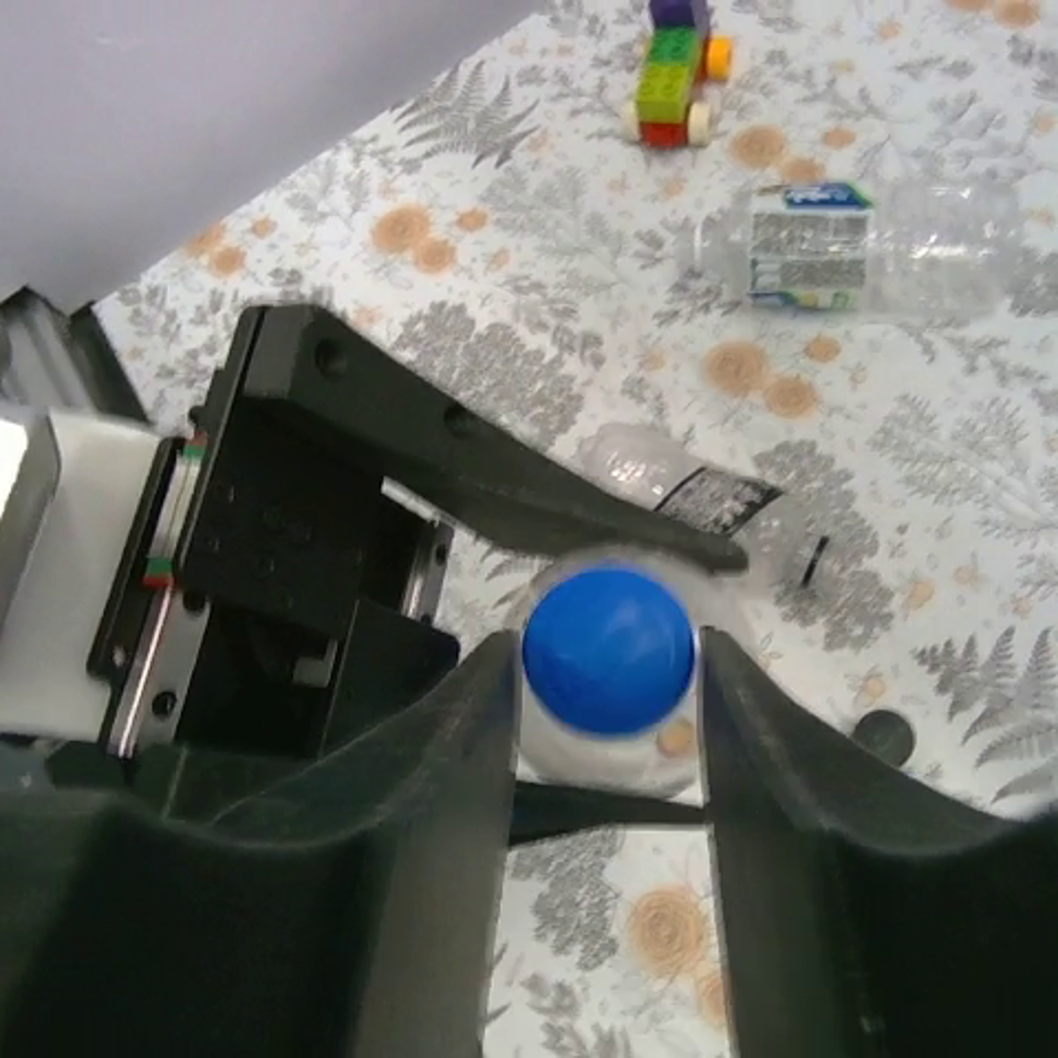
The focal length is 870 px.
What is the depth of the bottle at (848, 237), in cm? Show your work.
Actual size ≈ 6.9 cm
Endpoints: (846, 306), (850, 183)
Apparent size = √((850 - 846)² + (306 - 183)²) = 123 px
Depth = focal length · actual size / apparent size = 870 · 6.9 / 123 = 48.8 cm
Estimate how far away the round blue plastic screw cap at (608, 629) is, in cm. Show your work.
Actual size ≈ 2.8 cm
Endpoints: (608, 567), (608, 735)
Apparent size = 735 - 567 = 168 px
Depth = focal length · actual size / apparent size = 870 · 2.8 / 168 = 14.5 cm
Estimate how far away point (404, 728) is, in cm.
9.9
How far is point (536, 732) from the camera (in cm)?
19.1
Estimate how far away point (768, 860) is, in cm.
7.9
